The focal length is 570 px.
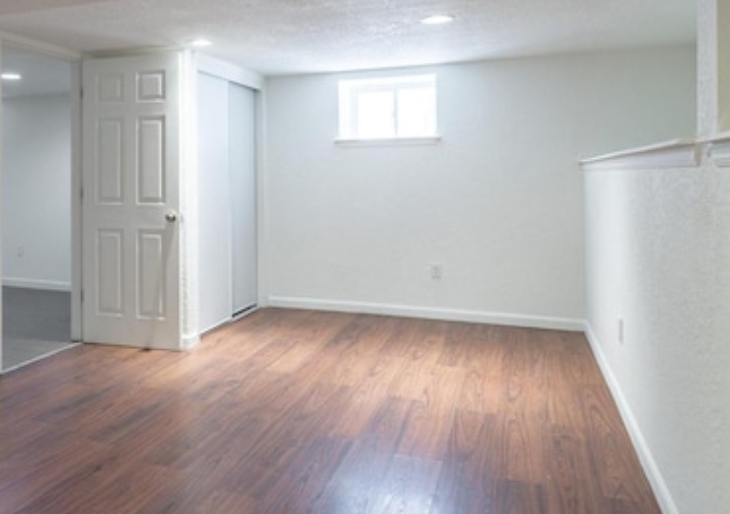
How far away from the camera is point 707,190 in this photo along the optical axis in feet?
5.31

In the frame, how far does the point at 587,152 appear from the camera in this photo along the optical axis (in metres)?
4.51

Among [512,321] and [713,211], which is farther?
[512,321]

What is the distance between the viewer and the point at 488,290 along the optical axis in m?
4.79

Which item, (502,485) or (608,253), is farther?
(608,253)

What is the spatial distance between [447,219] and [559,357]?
4.44 ft

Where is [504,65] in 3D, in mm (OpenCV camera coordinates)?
(1062, -1512, 4562)

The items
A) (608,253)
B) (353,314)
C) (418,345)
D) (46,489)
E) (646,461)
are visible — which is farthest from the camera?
(353,314)

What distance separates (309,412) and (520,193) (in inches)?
103

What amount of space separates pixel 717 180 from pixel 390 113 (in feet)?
11.8

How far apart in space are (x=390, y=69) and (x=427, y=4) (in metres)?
1.78

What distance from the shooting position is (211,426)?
268cm

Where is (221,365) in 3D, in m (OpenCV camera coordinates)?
(-0.92, 0.68, 3.57)

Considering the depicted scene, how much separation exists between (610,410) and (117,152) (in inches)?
131

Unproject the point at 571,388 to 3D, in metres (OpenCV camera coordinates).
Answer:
(1.09, 0.70, 3.45)

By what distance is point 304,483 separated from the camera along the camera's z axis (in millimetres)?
2241

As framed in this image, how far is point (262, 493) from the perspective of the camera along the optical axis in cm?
214

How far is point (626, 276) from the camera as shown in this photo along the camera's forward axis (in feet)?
9.48

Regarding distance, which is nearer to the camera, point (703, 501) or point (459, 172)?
point (703, 501)

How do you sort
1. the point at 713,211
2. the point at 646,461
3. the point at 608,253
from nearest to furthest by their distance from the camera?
the point at 713,211, the point at 646,461, the point at 608,253

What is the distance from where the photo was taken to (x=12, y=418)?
8.58 ft

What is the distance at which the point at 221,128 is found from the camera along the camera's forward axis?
433 cm

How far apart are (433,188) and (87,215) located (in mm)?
2743
